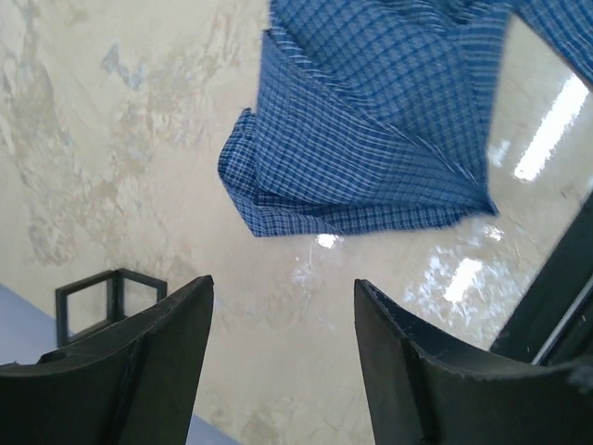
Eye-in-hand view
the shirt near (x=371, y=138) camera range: 24.3 cm.
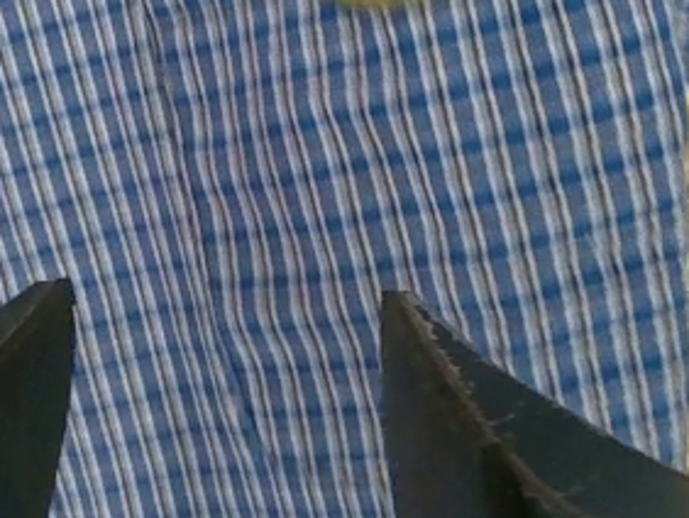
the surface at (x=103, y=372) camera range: 20.4 cm.
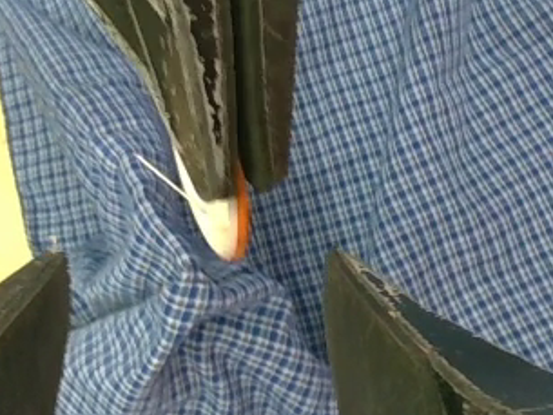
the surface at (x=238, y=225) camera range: 14.2 cm.
